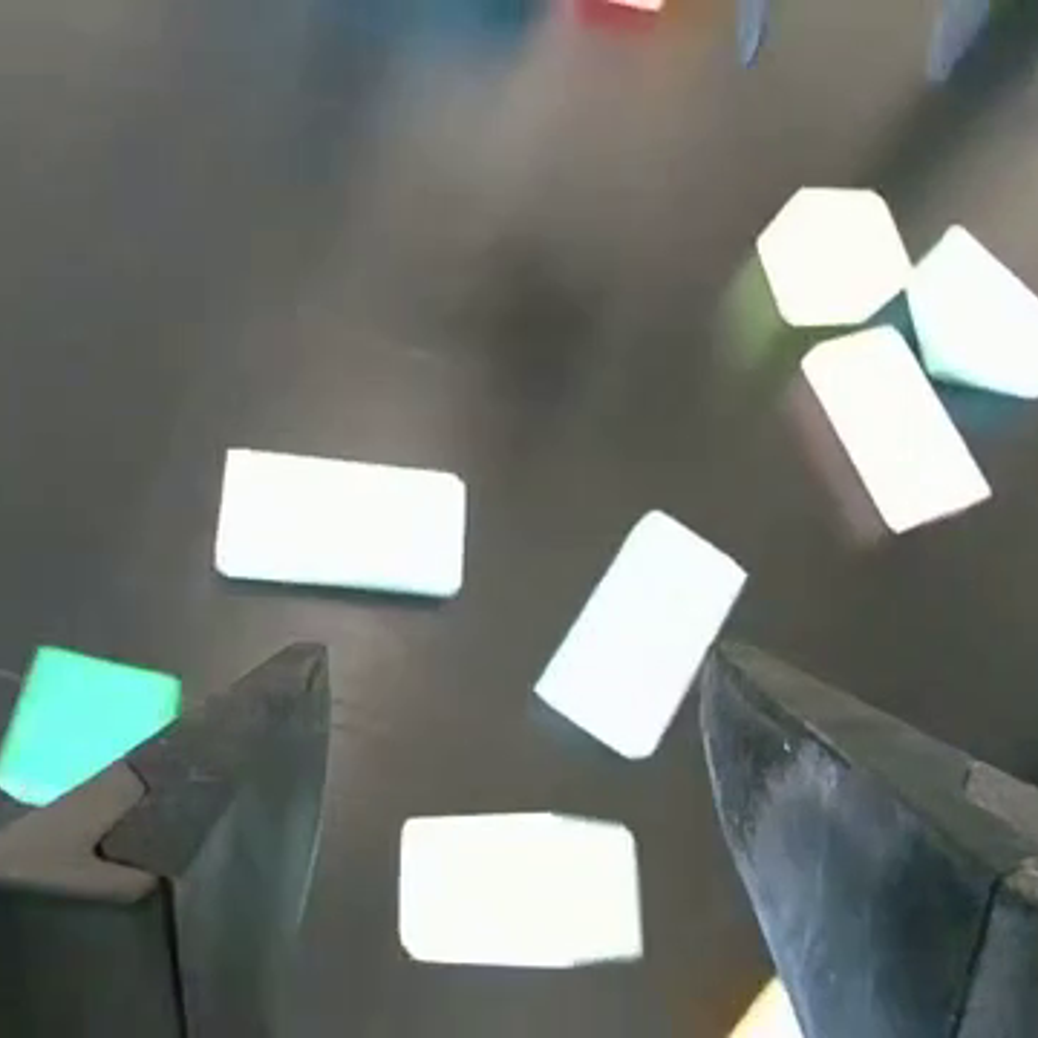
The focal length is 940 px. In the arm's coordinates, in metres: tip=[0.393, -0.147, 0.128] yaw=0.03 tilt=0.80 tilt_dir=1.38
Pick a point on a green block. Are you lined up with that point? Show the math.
Green block: at (85, 722)
Where the gripper would land, going straight down: (370, 823)
Gap right in the image ≈ -0.065 m
Gap up in the image ≈ 0.015 m
Image right, in the arm's axes = (cos(yaw), sin(yaw)) = (cos(0.03), sin(0.03)) = (1.000, 0.030)
Image up, in the arm's axes = (-sin(yaw), cos(yaw)) = (-0.030, 1.000)
Move = gap right · image right + gap up · image up = -0.065 · (1.000, 0.030) + 0.015 · (-0.030, 1.000) = (-0.065, 0.013) m
Target = tip + move = (0.393, -0.147) + (-0.065, 0.013) = (0.328, -0.134) m
Length of the move = √((-0.065)² + 0.013²) = 0.066 m
Lined up (within 0.02 m)? 0.066 ≥ 0.02, so no
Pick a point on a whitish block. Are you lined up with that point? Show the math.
Whitish block: at (517, 889)
Where the gripper would land, going straight down: (370, 823)
Gap right in the image ≈ 0.036 m
Gap up in the image ≈ -0.015 m
Image right, in the arm's axes = (cos(yaw), sin(yaw)) = (cos(0.03), sin(0.03)) = (1.000, 0.030)
Image up, in the arm's axes = (-sin(yaw), cos(yaw)) = (-0.030, 1.000)
Move = gap right · image right + gap up · image up = 0.036 · (1.000, 0.030) + (-0.015) · (-0.030, 1.000) = (0.036, -0.014) m
Target = tip + move = (0.393, -0.147) + (0.036, -0.014) = (0.429, -0.161) m
Length of the move = √(0.036² + (-0.014)²) = 0.039 m
Lined up (within 0.02 m)? 0.039 ≥ 0.02, so no
